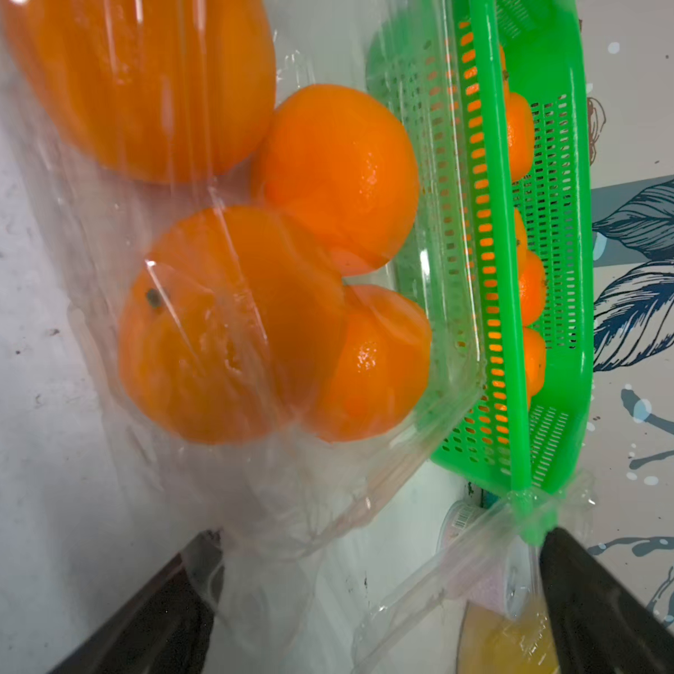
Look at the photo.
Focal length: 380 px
Q: If the camera were rotated 180 degrees about its viewing axis, would the orange at (x=151, y=80) appear to the left of the gripper?
Options: no | yes
A: no
Q: Relative to the green basket at (x=511, y=447), is steering to the right a move toward or away from it?
Options: toward | away from
A: toward
